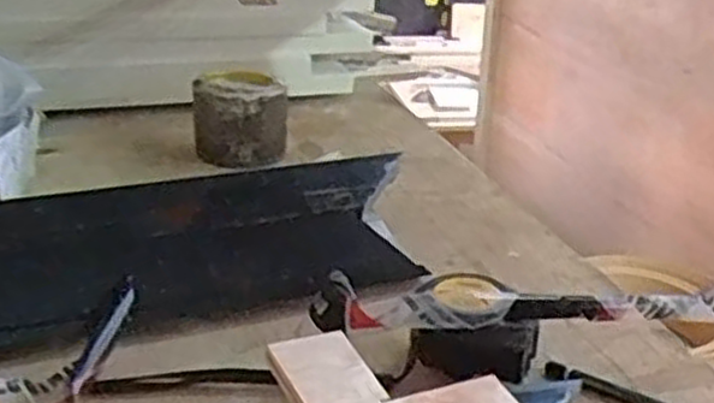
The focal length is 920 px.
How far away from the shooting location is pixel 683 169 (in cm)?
139.4

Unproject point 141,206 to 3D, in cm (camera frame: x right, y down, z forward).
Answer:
(-12.4, 0.3, 54.5)

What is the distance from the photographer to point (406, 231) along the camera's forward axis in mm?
622

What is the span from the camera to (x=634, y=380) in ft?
1.526

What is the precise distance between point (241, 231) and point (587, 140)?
1105 millimetres

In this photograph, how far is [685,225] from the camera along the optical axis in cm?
139.0

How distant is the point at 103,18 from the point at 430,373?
470 millimetres

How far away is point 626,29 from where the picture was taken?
144.8 cm

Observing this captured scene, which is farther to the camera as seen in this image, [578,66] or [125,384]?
[578,66]

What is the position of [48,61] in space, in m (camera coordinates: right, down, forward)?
(-0.249, -0.113, 0.781)

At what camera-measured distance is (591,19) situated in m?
1.511

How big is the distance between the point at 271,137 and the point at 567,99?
0.944 meters

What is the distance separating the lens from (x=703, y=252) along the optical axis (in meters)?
1.336

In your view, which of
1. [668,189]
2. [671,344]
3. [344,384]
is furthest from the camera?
[668,189]

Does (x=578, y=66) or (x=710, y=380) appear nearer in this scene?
(x=710, y=380)

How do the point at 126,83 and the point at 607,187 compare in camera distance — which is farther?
the point at 607,187

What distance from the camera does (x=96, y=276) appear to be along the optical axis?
19.40 inches

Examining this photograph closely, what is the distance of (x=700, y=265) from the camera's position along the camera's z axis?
1.318 meters

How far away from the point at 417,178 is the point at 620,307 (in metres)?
0.279

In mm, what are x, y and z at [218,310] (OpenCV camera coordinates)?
(-76, 60, 513)

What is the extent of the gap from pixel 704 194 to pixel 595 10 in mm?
362

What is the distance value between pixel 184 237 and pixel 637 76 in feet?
3.560

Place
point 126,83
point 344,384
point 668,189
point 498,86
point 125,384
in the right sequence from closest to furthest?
point 344,384 → point 125,384 → point 126,83 → point 668,189 → point 498,86
